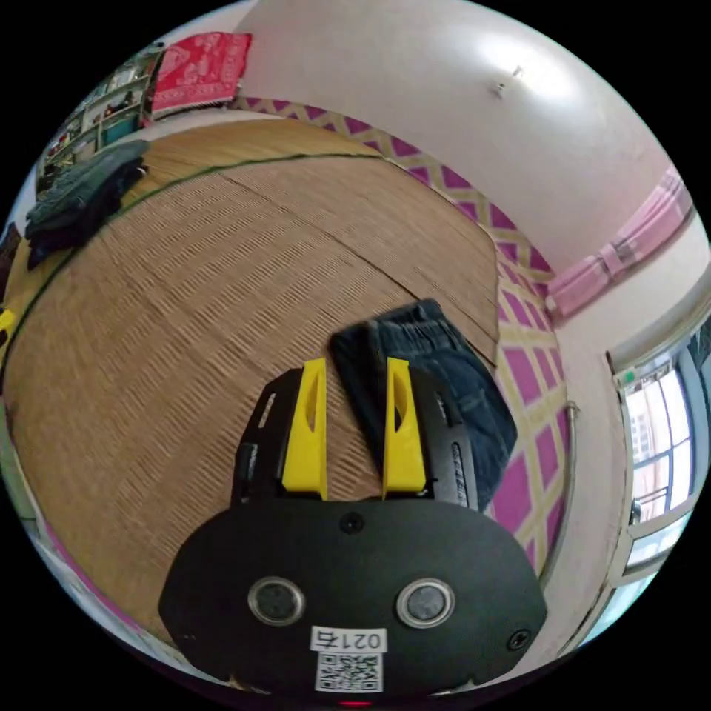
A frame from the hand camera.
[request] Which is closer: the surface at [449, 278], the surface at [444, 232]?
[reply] surface at [449, 278]
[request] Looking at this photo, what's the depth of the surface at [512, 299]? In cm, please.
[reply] 74.0
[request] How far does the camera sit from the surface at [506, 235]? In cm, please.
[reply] 104.9
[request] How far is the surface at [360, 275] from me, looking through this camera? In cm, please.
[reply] 37.2
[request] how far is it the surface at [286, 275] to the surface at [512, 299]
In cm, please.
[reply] 91.5
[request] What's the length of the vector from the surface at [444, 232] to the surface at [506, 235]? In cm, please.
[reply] 83.6
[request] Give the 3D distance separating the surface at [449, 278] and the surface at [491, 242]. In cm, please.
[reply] 89.4
